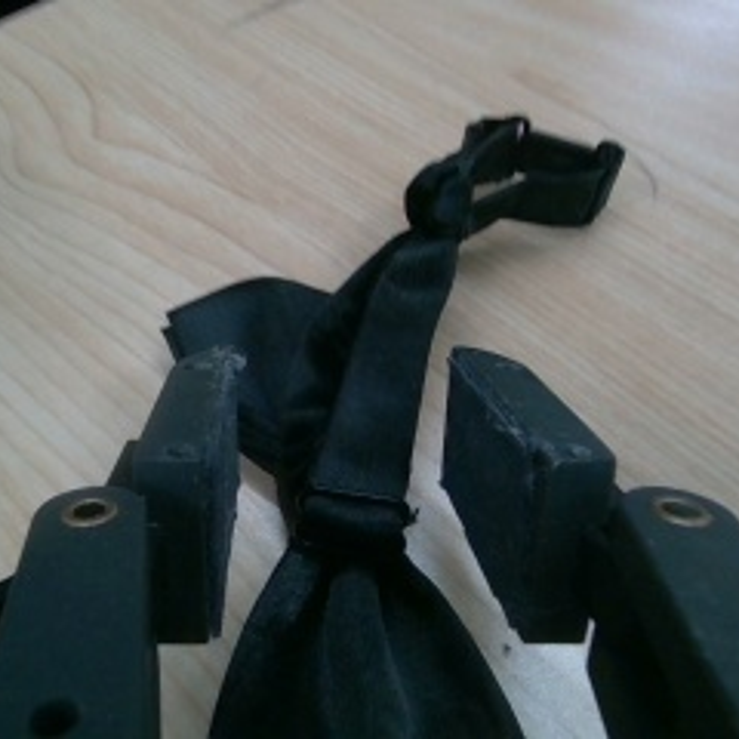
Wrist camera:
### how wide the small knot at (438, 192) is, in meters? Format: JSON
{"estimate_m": 0.011}

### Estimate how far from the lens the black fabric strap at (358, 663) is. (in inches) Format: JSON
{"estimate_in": 3.1}

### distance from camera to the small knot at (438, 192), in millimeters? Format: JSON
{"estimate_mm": 112}

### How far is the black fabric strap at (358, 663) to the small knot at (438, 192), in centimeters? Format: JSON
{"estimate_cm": 7.4}

